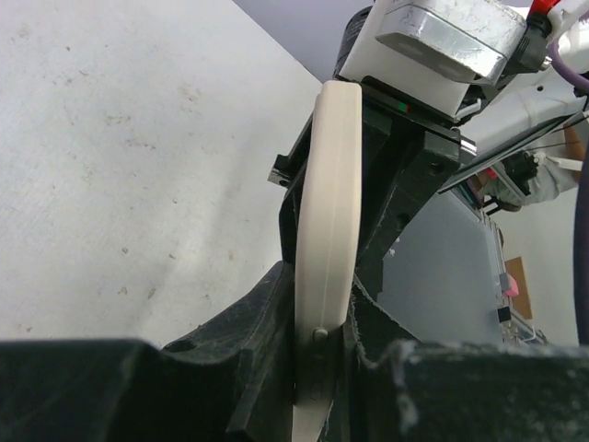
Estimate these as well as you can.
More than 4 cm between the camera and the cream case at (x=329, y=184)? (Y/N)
Y
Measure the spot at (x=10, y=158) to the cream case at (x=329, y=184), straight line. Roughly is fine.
35 cm
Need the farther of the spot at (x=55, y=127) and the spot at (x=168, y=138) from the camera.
the spot at (x=168, y=138)
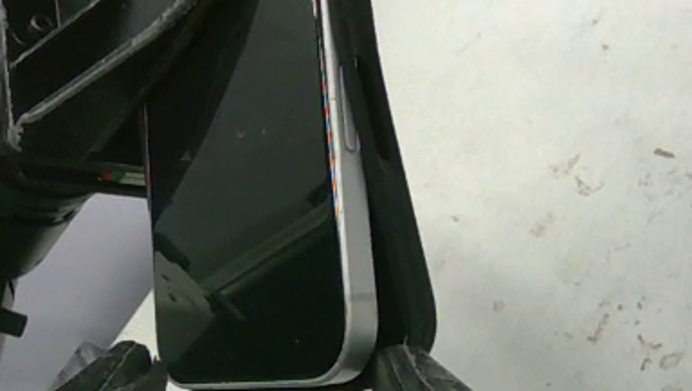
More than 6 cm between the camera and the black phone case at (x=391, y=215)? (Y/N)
Y
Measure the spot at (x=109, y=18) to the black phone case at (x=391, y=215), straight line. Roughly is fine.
10 cm
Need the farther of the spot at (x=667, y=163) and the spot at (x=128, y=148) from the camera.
the spot at (x=667, y=163)
